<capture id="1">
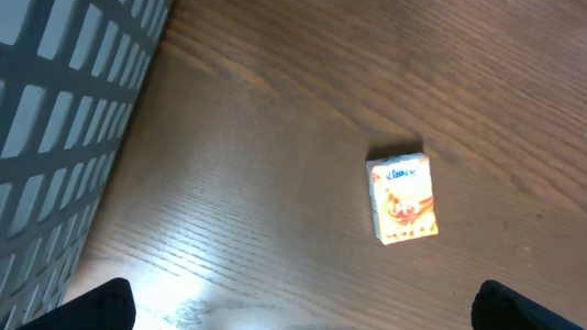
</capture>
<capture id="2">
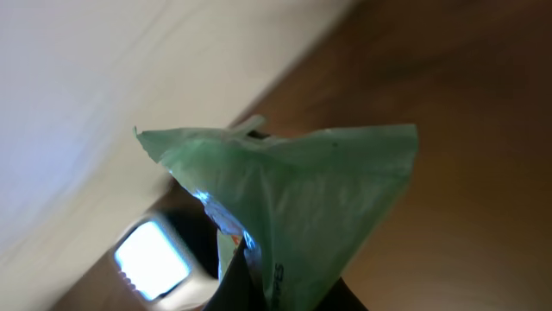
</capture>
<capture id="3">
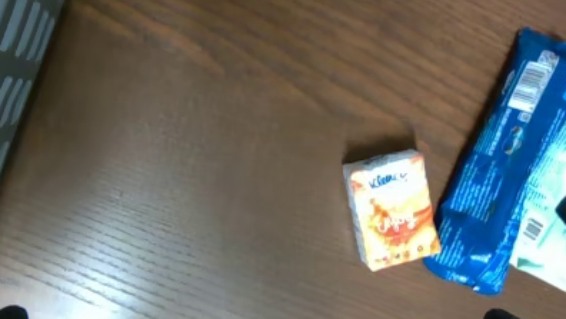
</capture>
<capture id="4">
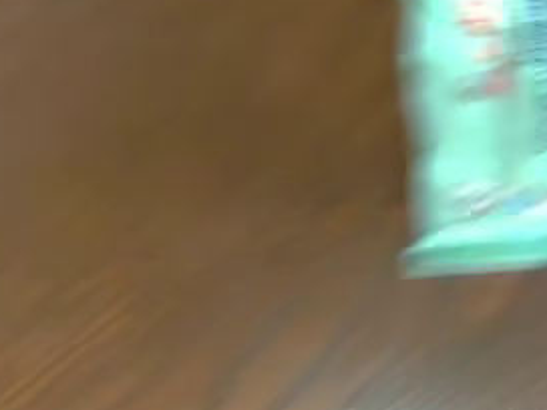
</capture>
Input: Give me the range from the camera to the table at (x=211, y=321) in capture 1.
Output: about 13.0 in
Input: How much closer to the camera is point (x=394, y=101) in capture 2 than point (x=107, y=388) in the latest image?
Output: 1.6 in
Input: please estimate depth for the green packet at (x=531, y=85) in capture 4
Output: about 8.3 in
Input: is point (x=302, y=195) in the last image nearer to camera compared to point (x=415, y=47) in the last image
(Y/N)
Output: N
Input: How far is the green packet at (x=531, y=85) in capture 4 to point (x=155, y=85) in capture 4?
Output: about 5.8 in
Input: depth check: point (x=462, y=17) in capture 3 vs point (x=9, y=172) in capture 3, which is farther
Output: point (x=462, y=17) in capture 3
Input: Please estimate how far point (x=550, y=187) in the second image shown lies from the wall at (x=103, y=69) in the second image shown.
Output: about 13.2 in
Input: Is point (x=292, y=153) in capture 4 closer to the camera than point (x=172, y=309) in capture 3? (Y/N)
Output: Y
